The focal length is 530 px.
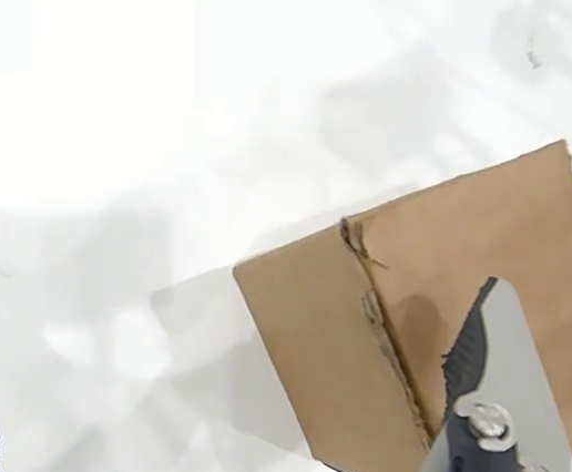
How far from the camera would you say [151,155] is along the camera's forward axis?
0.197m

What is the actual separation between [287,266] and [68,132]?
9.3 cm

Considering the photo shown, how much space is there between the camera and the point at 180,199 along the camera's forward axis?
19.8 cm

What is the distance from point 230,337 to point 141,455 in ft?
0.171

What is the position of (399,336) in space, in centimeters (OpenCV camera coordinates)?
(2.8, 2.5, 13.5)

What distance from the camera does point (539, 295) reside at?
0.538 ft

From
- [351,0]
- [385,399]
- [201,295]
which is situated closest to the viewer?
[385,399]

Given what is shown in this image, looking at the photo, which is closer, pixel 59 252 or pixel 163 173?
pixel 59 252

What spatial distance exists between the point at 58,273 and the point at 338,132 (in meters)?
0.130

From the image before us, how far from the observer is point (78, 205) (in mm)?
182

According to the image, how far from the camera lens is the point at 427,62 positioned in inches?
10.39

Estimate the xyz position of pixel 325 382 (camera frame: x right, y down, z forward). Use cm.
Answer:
(1.3, 4.8, 17.1)

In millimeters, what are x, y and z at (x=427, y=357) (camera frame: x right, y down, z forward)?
(36, 31, 138)

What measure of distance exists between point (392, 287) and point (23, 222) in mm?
123

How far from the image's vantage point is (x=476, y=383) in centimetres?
9.6

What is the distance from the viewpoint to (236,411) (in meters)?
0.190

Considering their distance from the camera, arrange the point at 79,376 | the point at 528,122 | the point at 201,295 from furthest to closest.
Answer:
1. the point at 528,122
2. the point at 201,295
3. the point at 79,376

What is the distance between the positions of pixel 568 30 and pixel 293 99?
0.601 feet

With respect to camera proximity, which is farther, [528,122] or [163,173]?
[528,122]

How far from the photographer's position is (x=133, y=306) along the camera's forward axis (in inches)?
7.19

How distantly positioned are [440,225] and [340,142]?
0.096 m

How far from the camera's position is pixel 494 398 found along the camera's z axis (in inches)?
3.66

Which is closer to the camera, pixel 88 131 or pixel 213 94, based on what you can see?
pixel 88 131
